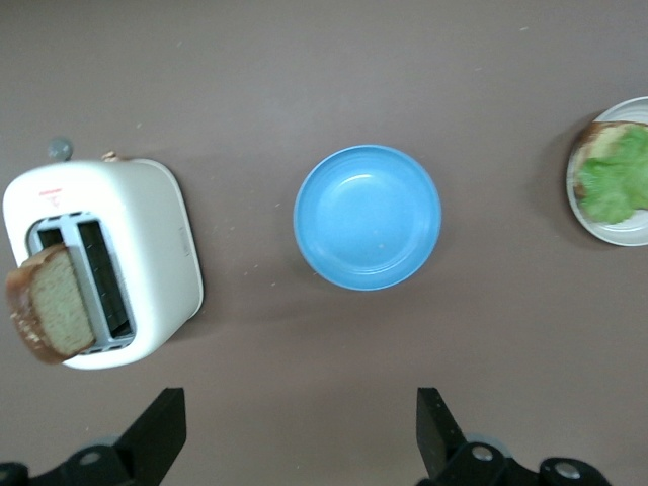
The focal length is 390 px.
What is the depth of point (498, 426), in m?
0.622
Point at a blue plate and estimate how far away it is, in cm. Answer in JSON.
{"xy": [368, 207], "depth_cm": 54.8}
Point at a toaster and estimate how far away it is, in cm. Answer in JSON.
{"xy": [117, 213], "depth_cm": 39.6}
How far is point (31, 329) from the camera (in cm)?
34.4
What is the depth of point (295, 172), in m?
0.545
